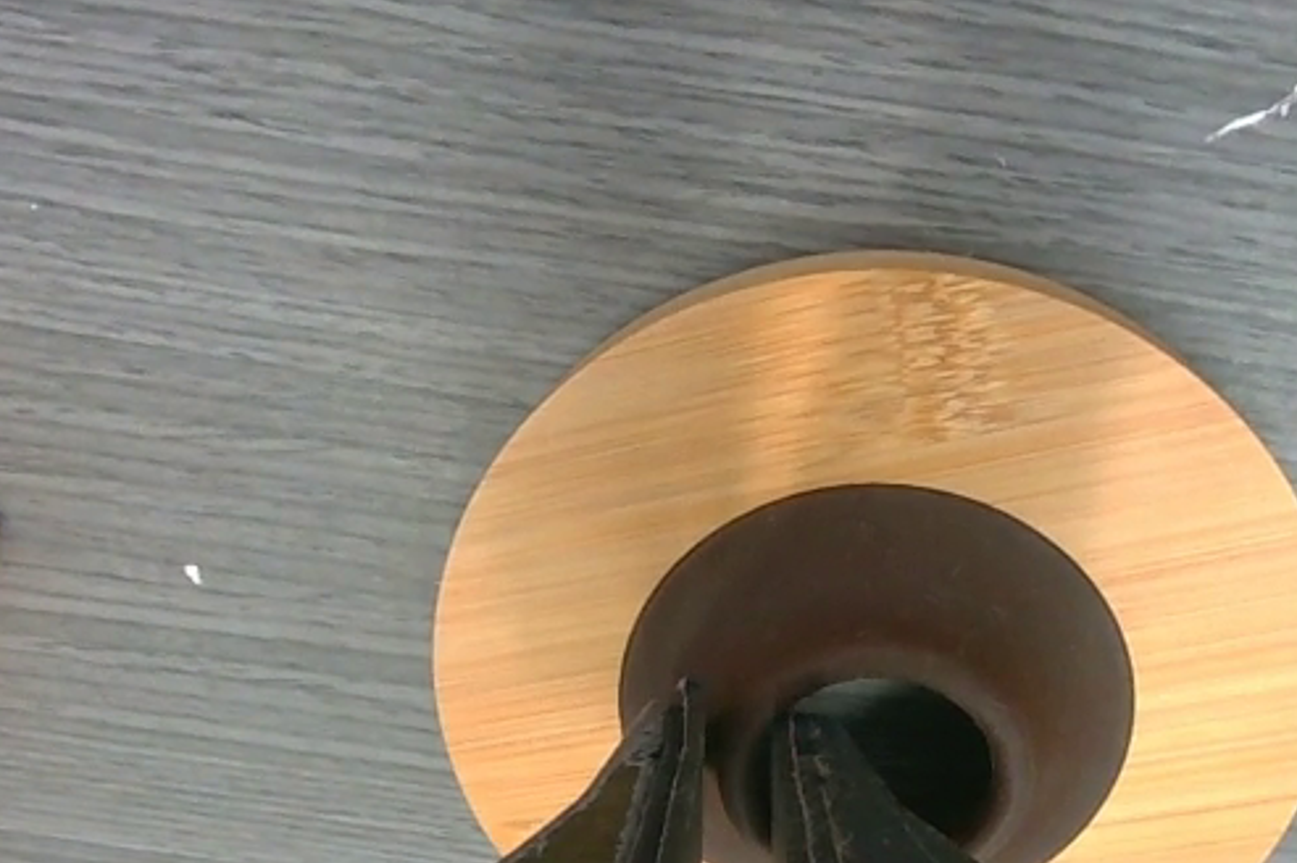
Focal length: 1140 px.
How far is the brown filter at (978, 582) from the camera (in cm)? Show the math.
Real size: about 11.8 cm
Edges: (444, 736), (1292, 493)
Apparent size = sqrt((1292 - 444)^2 + (736 - 493)^2) = 882 px
Depth = focal length * real size / apparent size = 1140 * 11.8 / 882 = 15.3 cm
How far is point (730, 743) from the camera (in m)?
0.14
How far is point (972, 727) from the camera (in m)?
0.14
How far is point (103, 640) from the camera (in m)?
0.17
